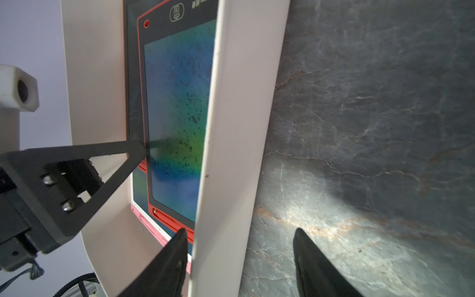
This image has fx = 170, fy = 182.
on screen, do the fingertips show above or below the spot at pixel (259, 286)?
above
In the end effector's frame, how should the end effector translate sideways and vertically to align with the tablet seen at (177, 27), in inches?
left by 2.2in, then up by 4.3in
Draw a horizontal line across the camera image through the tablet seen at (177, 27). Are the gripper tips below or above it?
below
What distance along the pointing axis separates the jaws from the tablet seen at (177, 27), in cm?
approximately 11.3cm
